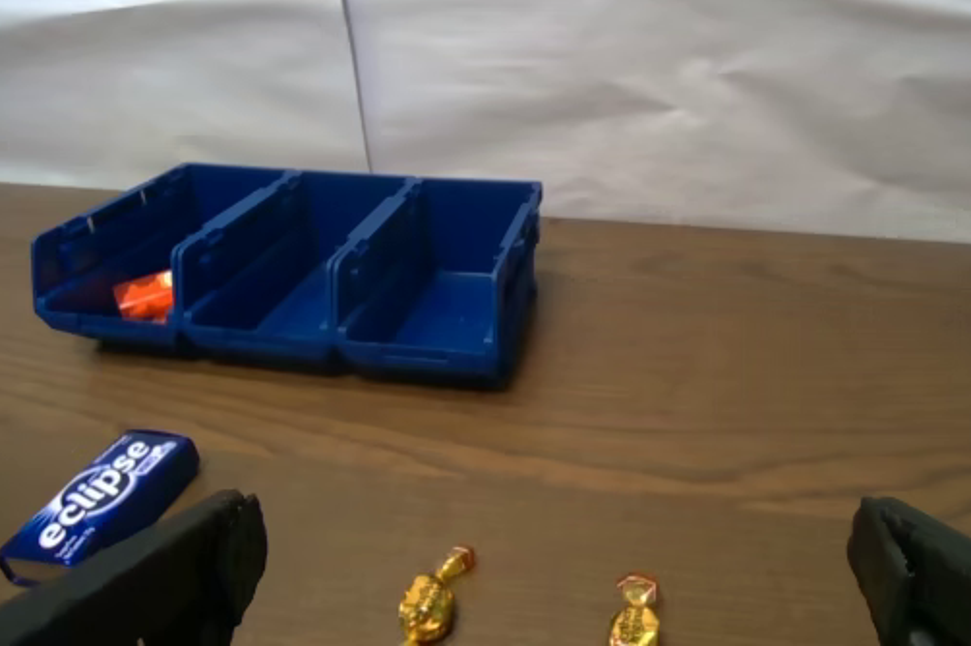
Robot self-check: advance 8cm in gripper direction; still short of the blue mint box located at 122,492? Yes or no?
yes
to point at the gold-wrapped candy located at 426,606 how must the gripper move in left right and up down
(Unit: cm)
left by 5.8cm, down by 15.6cm
If the gripper were to line up with the blue mint box located at 122,492, would it shift left or right?
left
